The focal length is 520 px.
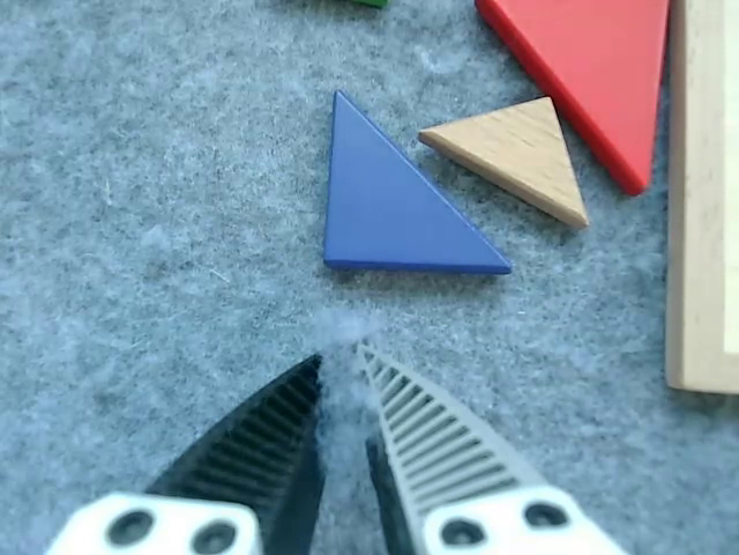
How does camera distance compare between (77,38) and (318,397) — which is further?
(77,38)

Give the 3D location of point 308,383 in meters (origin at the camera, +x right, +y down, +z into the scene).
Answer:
(-0.013, 0.023, 0.115)

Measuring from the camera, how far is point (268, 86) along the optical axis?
14.0 centimetres

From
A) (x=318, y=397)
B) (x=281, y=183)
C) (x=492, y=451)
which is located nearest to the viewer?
(x=492, y=451)

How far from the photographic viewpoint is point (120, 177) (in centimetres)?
13.9

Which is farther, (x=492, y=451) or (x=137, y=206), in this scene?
(x=137, y=206)

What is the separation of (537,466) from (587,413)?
0.018 meters

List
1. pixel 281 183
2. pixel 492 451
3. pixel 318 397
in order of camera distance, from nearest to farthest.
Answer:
pixel 492 451 → pixel 318 397 → pixel 281 183

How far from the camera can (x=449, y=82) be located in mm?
137

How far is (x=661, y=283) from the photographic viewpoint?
0.129m

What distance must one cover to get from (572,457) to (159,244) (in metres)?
0.116

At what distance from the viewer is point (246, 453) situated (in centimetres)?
9.3

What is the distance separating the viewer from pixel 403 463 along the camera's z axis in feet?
0.293

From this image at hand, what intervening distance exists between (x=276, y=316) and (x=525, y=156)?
73 millimetres

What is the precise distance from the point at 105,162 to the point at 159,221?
22 millimetres

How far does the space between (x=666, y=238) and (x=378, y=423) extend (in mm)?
86

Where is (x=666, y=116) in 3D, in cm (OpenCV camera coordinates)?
(7.6, -4.1, 13.3)

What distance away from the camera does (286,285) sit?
0.438ft

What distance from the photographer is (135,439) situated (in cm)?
13.1

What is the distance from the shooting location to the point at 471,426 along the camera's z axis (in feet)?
0.313

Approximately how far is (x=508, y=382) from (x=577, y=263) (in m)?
0.034

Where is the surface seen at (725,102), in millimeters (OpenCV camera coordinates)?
(87, -43, 127)

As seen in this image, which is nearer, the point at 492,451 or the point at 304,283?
the point at 492,451
